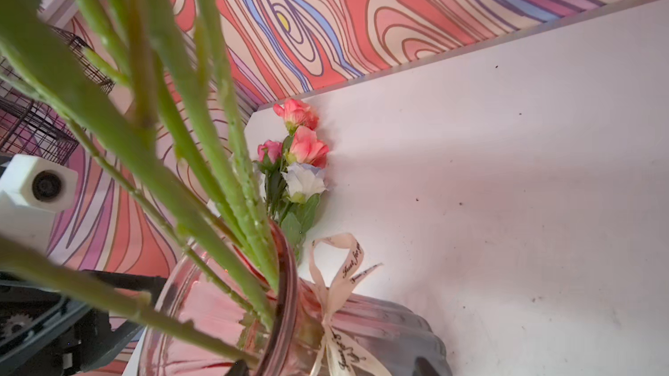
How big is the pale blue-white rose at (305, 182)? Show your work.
True size ~ 5.5 cm
Edges: (287, 184), (324, 181)
Apparent size = sqrt((324 - 287)**2 + (184 - 181)**2) = 37 px
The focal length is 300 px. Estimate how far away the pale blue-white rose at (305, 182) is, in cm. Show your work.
Depth = focal length * true size / apparent size = 300 * 5.5 / 37 = 44.6 cm
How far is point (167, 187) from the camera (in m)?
0.06
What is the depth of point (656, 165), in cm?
23.5
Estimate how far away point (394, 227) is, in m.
0.35
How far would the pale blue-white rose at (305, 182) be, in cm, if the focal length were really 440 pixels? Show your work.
Depth = focal length * true size / apparent size = 440 * 5.5 / 37 = 65.4 cm
